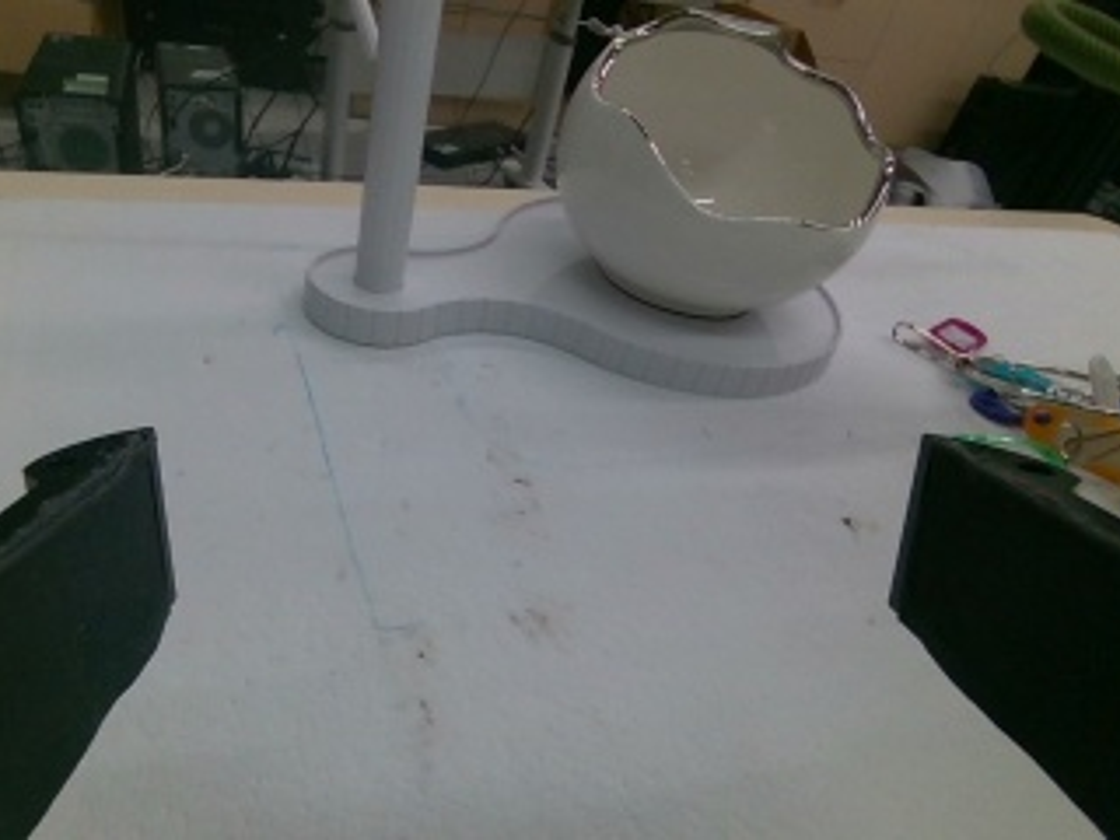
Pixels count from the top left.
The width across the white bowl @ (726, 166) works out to 5 inches.
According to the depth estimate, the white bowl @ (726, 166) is 14 inches from the camera.
